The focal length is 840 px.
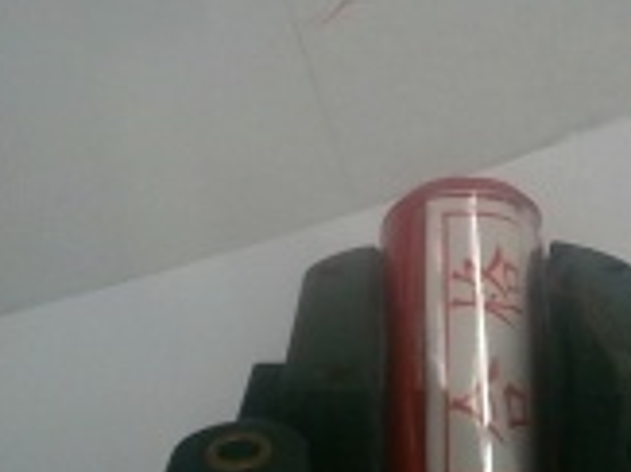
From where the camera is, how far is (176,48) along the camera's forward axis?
0.676 ft

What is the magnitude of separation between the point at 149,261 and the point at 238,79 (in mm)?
49

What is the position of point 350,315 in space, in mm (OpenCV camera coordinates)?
(4, 8, 89)

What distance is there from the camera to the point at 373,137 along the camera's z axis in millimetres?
192

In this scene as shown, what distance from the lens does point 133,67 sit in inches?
8.04

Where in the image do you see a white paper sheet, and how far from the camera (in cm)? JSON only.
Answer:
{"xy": [133, 388], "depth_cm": 16.7}

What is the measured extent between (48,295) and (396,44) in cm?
9.8

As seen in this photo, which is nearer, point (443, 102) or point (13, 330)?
point (13, 330)

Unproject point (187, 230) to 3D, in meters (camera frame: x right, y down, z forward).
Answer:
(-0.027, -0.001, 0.185)

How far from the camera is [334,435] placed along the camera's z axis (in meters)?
0.075

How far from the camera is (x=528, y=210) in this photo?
0.099 metres

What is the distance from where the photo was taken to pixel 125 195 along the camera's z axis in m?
0.189

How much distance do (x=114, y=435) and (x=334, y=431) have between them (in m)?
0.099

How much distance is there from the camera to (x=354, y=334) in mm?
85

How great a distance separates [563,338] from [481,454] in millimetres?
16

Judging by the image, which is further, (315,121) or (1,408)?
(315,121)

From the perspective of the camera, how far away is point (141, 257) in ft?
0.598
